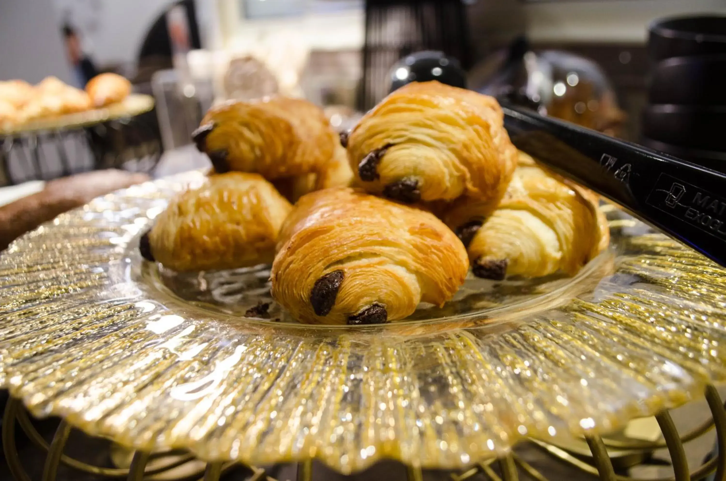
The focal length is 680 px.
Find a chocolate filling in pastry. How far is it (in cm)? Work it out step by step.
Location: (326, 292)
Edges: (315, 313), (336, 270)
Span in the image = sqrt((336 - 315)**2 + (313 - 270)**2) = 48 px
Actual span ~ 1.8 cm
Depth = focal length * actual span / span in the image = 680 * 1.8 / 48 = 25.5 cm
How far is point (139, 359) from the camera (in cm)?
23.5
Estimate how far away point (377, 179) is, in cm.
29.0
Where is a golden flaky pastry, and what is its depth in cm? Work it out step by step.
Location: (362, 259)
Edges: (275, 258), (467, 259)
Span in the image = sqrt((467 - 275)**2 + (259 - 258)**2) = 192 px
Actual span ~ 7.4 cm
Depth = focal length * actual span / span in the image = 680 * 7.4 / 192 = 26.2 cm
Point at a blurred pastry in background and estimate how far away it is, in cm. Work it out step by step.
Location: (218, 226)
Edges: (140, 250), (288, 202)
Span in the image = sqrt((288 - 140)**2 + (250 - 202)**2) = 156 px
Actual span ~ 7.1 cm
Depth = focal length * actual span / span in the image = 680 * 7.1 / 156 = 30.9 cm
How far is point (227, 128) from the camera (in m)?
0.326
